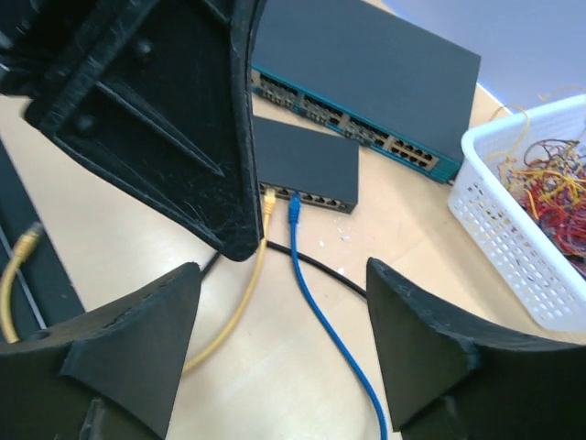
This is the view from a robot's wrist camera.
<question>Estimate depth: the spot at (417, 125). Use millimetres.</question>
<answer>483 mm</answer>
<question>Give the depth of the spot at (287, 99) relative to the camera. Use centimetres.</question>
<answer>48.2 cm</answer>
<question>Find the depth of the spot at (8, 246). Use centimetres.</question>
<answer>33.0 cm</answer>
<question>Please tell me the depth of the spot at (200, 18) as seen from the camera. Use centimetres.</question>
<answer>11.0 cm</answer>
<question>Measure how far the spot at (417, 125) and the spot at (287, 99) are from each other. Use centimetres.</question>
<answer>17.6 cm</answer>
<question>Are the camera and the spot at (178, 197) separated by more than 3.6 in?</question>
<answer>yes</answer>
